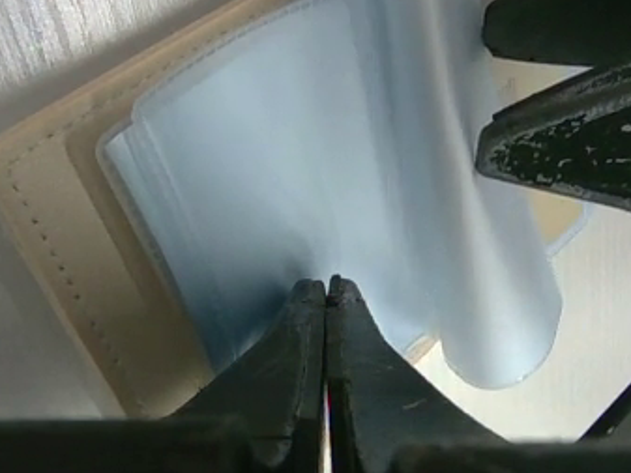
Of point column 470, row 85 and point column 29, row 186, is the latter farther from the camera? no
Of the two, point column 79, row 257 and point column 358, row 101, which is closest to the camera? point column 79, row 257
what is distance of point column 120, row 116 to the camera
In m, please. around 0.114 meters
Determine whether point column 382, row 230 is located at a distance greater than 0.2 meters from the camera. no
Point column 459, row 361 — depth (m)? around 0.179 meters
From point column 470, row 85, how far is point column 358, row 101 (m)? around 0.029 meters
